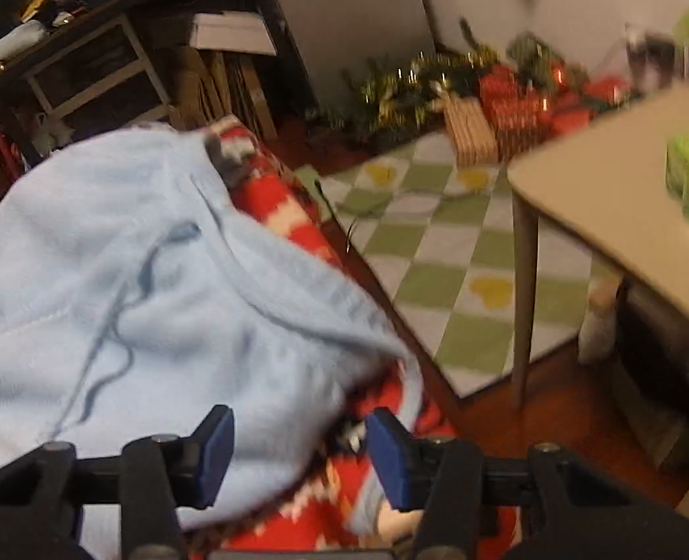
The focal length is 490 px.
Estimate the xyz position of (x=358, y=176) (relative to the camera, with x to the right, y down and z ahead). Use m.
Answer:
(0.041, -0.293, 1.353)

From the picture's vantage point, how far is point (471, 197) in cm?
115.0

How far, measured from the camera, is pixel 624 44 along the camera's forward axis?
37.91 inches

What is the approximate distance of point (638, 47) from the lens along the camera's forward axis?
0.888 m

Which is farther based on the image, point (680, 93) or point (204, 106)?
point (204, 106)

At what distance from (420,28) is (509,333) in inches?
51.32

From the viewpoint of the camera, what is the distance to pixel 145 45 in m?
1.606

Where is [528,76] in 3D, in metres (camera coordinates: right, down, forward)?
(0.519, -0.566, 1.196)

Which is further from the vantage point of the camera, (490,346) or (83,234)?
(490,346)

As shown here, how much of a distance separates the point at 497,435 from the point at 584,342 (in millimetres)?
222

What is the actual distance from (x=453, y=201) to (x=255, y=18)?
3.043 feet

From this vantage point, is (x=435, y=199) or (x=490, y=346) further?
(x=435, y=199)

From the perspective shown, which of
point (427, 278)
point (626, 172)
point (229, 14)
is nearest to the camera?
point (626, 172)

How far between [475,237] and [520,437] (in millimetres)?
486

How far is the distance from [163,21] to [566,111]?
1385 mm

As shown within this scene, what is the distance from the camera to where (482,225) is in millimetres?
1069

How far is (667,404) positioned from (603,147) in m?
0.315

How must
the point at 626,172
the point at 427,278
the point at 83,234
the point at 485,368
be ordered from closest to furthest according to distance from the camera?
the point at 83,234, the point at 626,172, the point at 485,368, the point at 427,278

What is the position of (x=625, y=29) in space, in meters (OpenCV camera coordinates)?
(0.700, -0.617, 0.927)

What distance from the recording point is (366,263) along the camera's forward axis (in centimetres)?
108.9

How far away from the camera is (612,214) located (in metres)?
0.370

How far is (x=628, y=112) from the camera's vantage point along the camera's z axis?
47.2 cm

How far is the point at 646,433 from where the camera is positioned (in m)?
0.593
